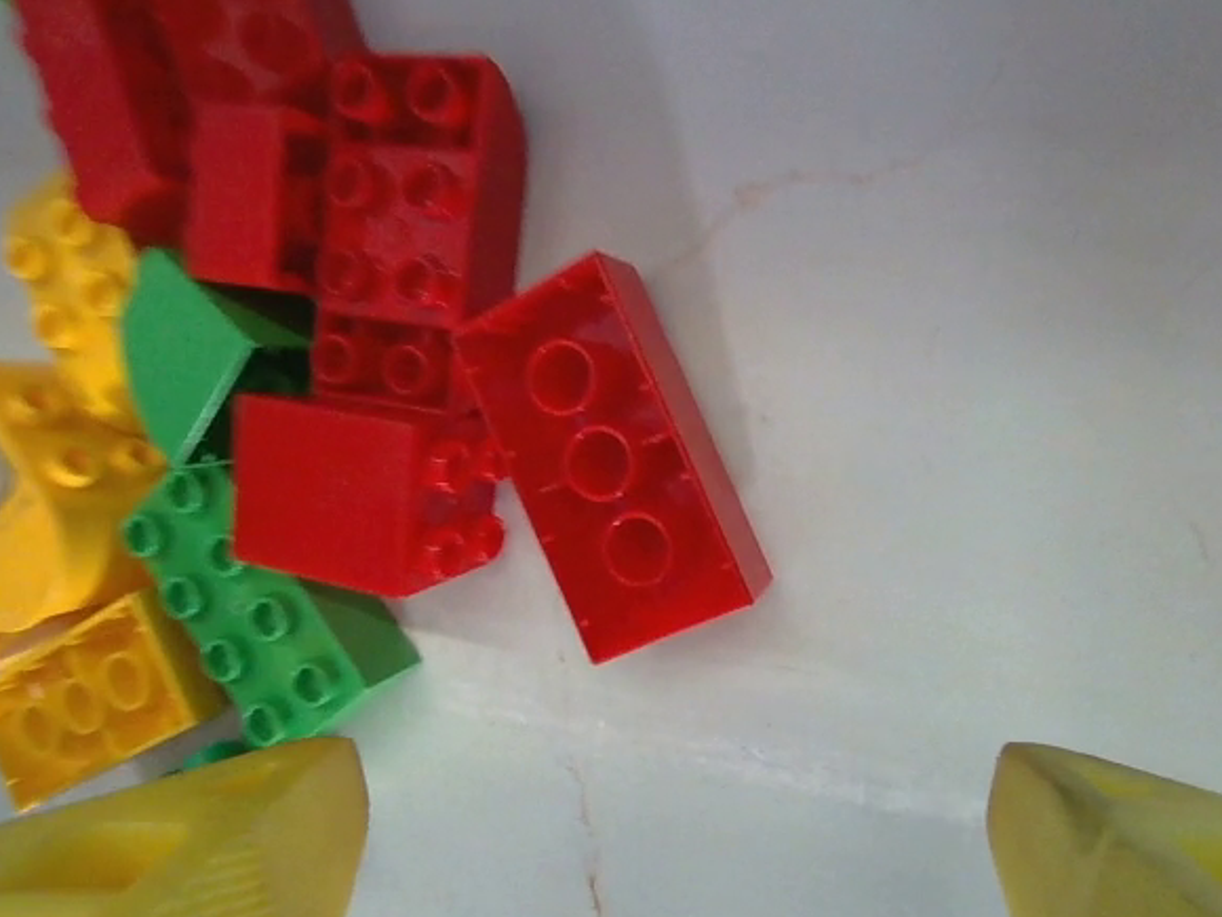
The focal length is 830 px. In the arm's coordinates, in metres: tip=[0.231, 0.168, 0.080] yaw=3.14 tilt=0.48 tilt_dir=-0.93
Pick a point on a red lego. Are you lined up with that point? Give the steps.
Red lego: at (584, 399)
Where the gripper would land: (781, 634)
Gap right in the picture ≈ -0.030 m
Gap up in the picture ≈ 0.043 m
Picture right, in the arm's axes = (cos(yaw), sin(yaw)) = (cos(3.14), sin(3.14)) = (-1.000, 0.002)
Picture up, in the arm's axes = (-sin(yaw), cos(yaw)) = (-0.002, -1.000)
Move = gap right * picture right + gap up * picture up = -0.030 * (-1.000, 0.002) + 0.043 * (-0.002, -1.000) = (0.030, -0.043) m
New position = tip + move = (0.231, 0.168) + (0.030, -0.043) = (0.261, 0.125) m
Distance to move = sqrt(0.030^2 + (-0.043)^2) = 0.052 m
Lined up (within 0.02 m)? 0.052 >= 0.02, so no
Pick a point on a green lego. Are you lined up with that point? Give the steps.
Green lego: at (201, 346)
Where the gripper would land: (781, 634)
Gap right in the picture ≈ -0.103 m
Gap up in the picture ≈ 0.053 m
Picture right, in the arm's axes = (cos(yaw), sin(yaw)) = (cos(3.14), sin(3.14)) = (-1.000, 0.002)
Picture up, in the arm's axes = (-sin(yaw), cos(yaw)) = (-0.002, -1.000)
Move = gap right * picture right + gap up * picture up = -0.103 * (-1.000, 0.002) + 0.053 * (-0.002, -1.000) = (0.103, -0.053) m
New position = tip + move = (0.231, 0.168) + (0.103, -0.053) = (0.334, 0.115) m
Distance to move = sqrt(0.103^2 + (-0.053)^2) = 0.116 m
Lined up (within 0.02 m)? 0.116 >= 0.02, so no
